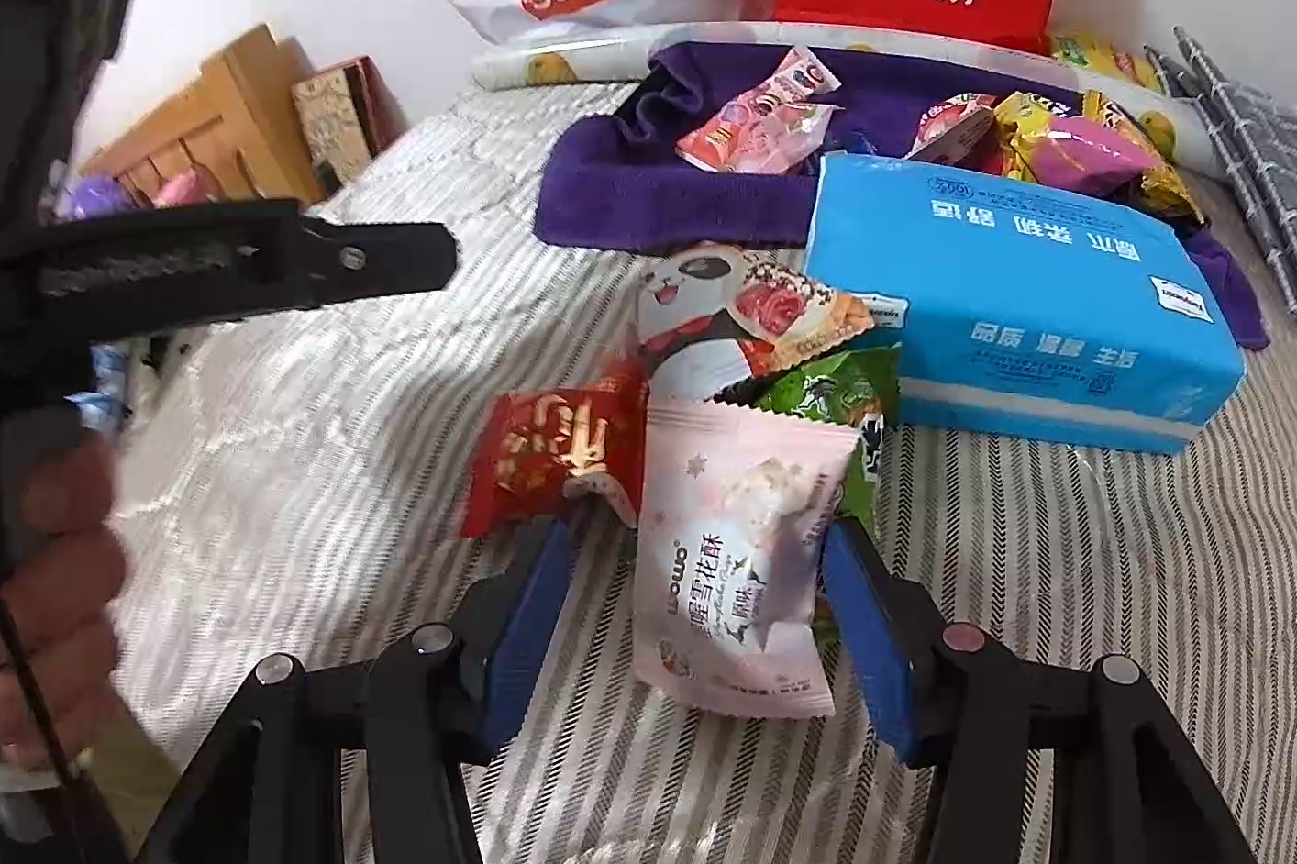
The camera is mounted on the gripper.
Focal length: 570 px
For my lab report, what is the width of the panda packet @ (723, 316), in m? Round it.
0.05 metres

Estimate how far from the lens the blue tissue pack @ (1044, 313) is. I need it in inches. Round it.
5 inches

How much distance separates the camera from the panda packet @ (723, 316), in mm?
141 millimetres

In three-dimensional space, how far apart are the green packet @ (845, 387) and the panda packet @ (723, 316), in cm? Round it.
4 centimetres

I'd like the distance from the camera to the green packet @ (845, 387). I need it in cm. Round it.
13 centimetres

